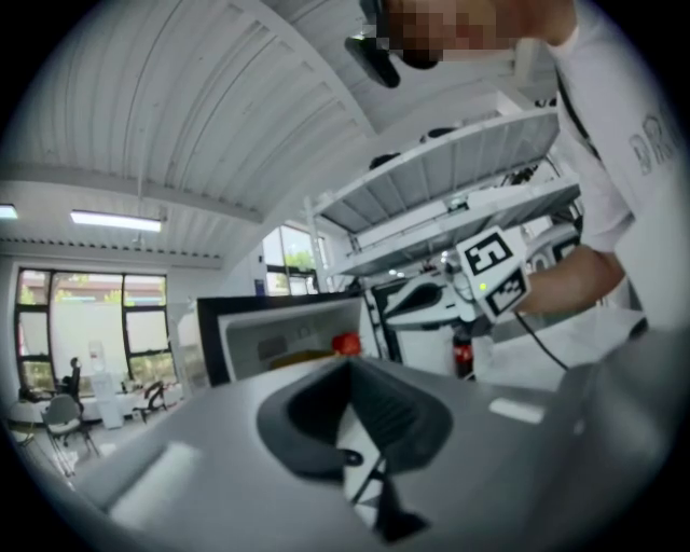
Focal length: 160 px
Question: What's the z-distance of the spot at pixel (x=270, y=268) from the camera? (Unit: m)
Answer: It's 4.602 m away.

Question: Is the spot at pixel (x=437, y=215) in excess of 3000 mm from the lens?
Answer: Yes

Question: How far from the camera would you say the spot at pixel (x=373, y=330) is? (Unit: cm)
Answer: 45.4 cm from the camera.

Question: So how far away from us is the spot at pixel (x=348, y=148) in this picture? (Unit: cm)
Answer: I'd say 149.9 cm.

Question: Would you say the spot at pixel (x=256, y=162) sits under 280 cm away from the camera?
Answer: Yes

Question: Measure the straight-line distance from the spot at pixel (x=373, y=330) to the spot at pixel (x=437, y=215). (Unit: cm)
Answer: 637.4 cm or so.

